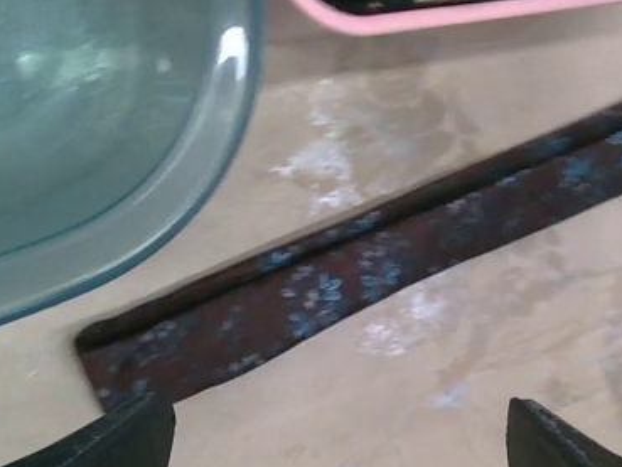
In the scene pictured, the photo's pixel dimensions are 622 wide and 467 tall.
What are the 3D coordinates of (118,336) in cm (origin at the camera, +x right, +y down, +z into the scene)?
(-7.1, 3.9, 24.9)

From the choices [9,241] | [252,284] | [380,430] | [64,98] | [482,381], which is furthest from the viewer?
[482,381]

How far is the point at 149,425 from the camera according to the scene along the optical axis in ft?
0.433

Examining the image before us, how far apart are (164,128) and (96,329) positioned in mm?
99

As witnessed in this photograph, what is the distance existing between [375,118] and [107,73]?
0.109 m

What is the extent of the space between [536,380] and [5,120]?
0.909 feet

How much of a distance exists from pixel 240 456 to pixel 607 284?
22.3 cm

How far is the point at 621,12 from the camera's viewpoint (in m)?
0.334

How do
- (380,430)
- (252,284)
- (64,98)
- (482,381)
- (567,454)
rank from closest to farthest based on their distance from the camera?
(567,454), (64,98), (252,284), (380,430), (482,381)

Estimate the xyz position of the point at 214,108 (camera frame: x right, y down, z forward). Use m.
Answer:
(-0.026, -0.033, 0.186)

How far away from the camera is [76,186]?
244 millimetres

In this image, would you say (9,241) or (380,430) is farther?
(380,430)

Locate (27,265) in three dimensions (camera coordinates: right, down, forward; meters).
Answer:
(-0.071, 0.008, 0.171)

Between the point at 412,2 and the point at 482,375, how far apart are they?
20.0 cm

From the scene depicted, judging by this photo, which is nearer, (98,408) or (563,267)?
(98,408)

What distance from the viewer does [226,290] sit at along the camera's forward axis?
268 mm

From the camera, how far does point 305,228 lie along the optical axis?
283 millimetres

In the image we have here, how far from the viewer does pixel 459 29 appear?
0.299m

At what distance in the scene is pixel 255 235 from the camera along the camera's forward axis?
27.4 centimetres

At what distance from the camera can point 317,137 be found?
0.280 metres

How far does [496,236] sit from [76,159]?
0.186 meters

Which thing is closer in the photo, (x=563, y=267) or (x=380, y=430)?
(x=380, y=430)

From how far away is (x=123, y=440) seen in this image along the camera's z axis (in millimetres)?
119
